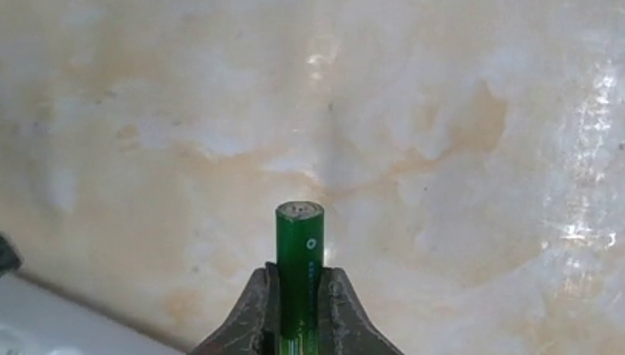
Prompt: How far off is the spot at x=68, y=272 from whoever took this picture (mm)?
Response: About 223 millimeters

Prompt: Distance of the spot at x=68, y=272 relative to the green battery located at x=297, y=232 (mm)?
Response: About 118 millimeters

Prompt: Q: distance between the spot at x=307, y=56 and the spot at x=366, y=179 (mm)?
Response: About 40 millimeters

